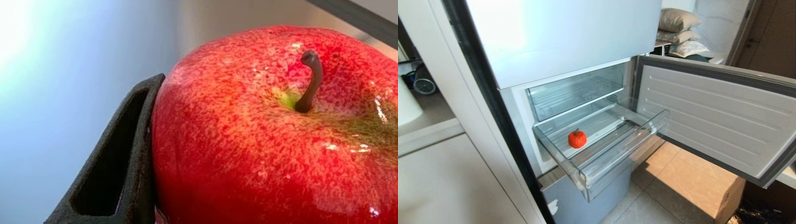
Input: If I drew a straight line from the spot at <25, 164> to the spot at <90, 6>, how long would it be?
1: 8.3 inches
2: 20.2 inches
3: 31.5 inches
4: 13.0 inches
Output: 4
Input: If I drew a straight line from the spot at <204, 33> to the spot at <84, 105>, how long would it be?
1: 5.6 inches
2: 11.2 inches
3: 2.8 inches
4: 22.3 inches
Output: 2
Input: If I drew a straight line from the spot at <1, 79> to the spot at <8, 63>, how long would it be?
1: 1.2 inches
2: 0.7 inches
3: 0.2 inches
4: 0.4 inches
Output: 1
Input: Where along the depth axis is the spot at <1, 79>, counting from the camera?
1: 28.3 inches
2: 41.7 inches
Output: 1
